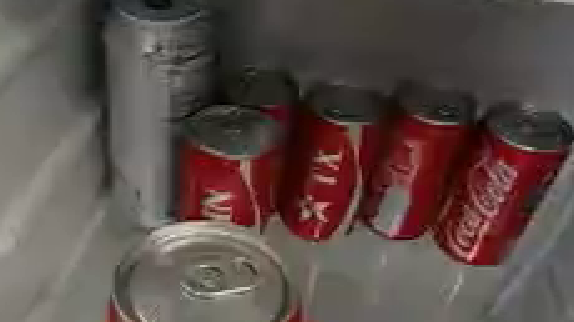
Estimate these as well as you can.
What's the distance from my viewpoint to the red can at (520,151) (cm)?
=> Measured from the camera, the red can at (520,151) is 35.3 centimetres away.
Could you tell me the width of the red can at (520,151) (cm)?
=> Measured across, the red can at (520,151) comes to 4.8 centimetres.
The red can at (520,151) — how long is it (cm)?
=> Physically, the red can at (520,151) is about 10.7 centimetres in length.
